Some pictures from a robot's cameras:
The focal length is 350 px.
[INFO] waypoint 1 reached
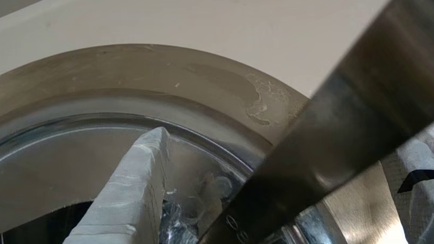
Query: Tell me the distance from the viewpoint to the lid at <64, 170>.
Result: approximately 16.6 centimeters
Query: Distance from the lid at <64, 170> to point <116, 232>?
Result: approximately 10.4 centimeters
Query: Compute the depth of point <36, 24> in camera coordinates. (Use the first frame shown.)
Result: approximately 19.9 centimeters
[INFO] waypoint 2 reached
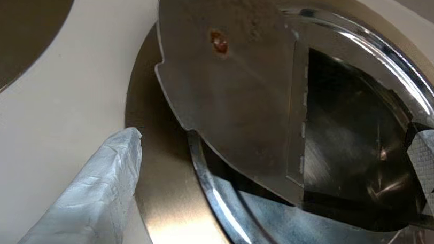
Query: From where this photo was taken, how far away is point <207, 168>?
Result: approximately 17.8 centimeters
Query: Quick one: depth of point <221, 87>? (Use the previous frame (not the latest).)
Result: approximately 16.1 centimeters
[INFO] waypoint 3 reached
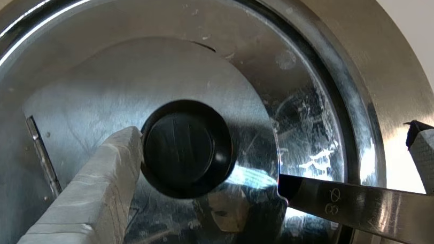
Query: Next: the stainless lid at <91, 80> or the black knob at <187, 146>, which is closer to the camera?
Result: the black knob
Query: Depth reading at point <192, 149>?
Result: approximately 15.2 centimeters
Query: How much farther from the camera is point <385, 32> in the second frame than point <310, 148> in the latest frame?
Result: 11.7 centimeters
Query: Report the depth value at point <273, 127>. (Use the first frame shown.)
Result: approximately 14.9 centimeters
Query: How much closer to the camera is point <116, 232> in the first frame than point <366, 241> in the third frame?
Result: 7.6 centimeters
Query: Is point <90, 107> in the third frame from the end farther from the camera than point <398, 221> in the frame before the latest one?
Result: nope
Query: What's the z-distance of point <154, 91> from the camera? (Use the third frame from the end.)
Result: approximately 16.7 centimeters
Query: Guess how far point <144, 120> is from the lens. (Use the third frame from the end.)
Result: approximately 16.3 centimeters
